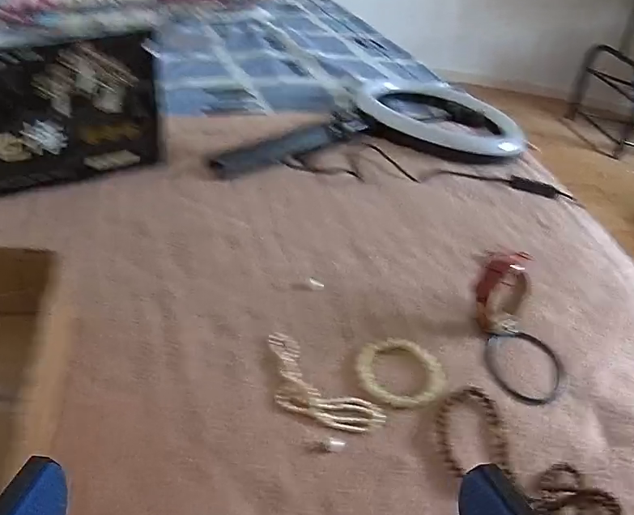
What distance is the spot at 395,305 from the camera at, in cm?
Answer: ~39.0 cm
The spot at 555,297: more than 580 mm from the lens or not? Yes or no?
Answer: no
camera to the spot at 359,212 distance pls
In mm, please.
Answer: ~488 mm
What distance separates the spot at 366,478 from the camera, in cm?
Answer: ~27.4 cm
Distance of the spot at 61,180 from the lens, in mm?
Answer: ~463 mm
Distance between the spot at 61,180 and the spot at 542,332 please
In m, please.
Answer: ~0.480 m
